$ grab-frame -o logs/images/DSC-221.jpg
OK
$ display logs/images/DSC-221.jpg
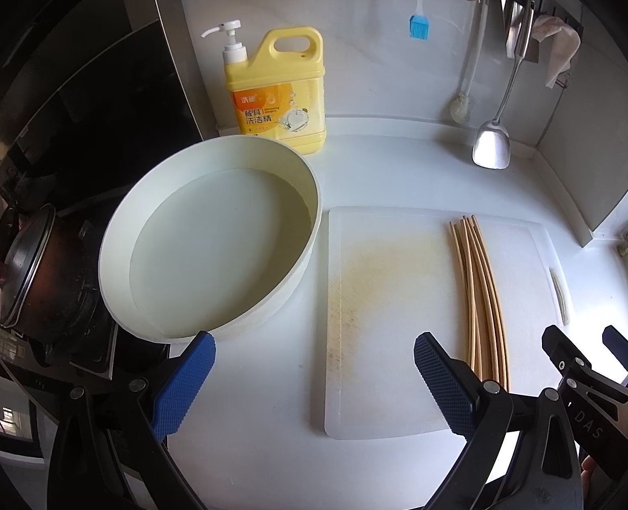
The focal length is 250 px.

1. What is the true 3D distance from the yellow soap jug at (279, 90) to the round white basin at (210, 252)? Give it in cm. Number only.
23.4
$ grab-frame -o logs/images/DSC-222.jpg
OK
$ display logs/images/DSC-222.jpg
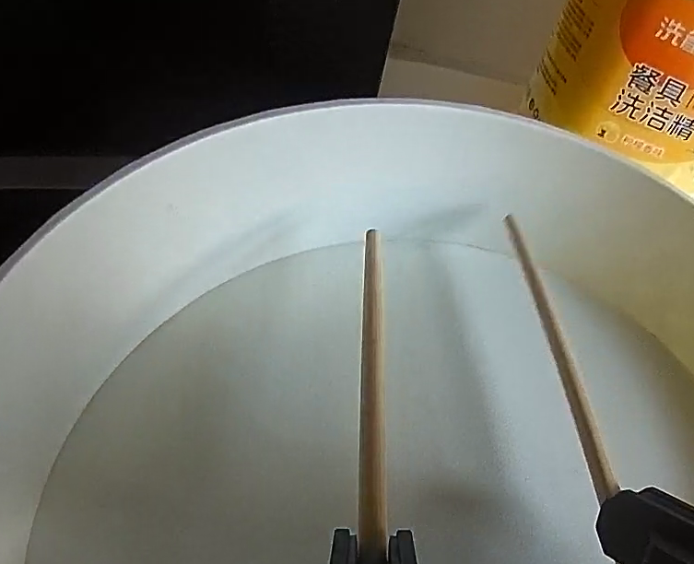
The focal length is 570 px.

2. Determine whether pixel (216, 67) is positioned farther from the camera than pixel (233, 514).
yes
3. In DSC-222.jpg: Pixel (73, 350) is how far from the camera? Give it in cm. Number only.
14.2
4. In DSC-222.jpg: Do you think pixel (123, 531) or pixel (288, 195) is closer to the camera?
pixel (123, 531)
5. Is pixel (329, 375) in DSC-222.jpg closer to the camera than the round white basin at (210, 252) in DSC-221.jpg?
yes
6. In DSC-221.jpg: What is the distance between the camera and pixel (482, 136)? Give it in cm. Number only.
33.3
